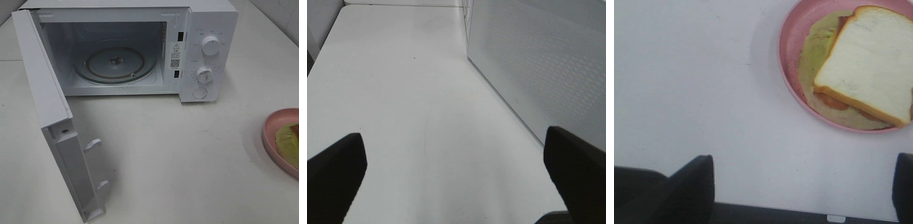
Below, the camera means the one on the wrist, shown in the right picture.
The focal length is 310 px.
the sandwich near <872, 63> offset from gripper (L/R) = Right 8 centimetres.
end effector approach offset of the sandwich near <872, 63> = 23 centimetres.
forward distance from the fingertips along the tool axis to the pink plate near <792, 54> = 28 centimetres.
